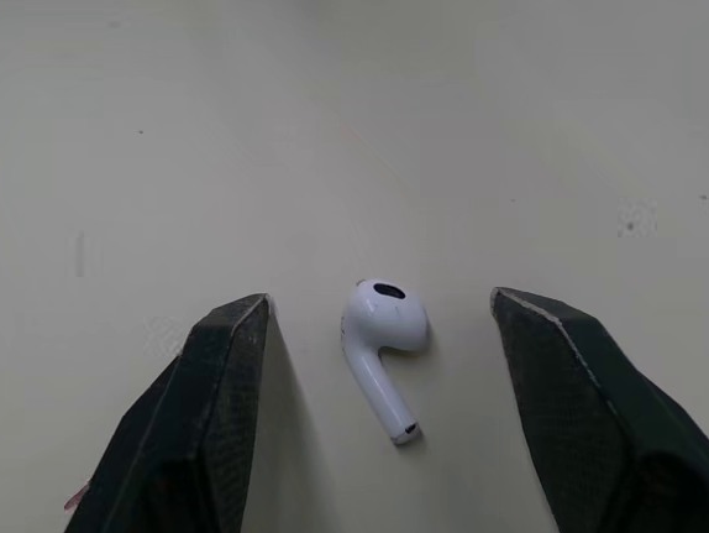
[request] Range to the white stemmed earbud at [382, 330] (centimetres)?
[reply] 9.6
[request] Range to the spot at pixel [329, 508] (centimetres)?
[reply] 8.9
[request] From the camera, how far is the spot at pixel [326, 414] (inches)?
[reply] 3.8
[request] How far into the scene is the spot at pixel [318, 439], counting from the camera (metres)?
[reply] 0.094
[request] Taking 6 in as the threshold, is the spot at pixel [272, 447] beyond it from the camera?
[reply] No.
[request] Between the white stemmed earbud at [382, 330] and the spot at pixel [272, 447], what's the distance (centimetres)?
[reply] 3.1
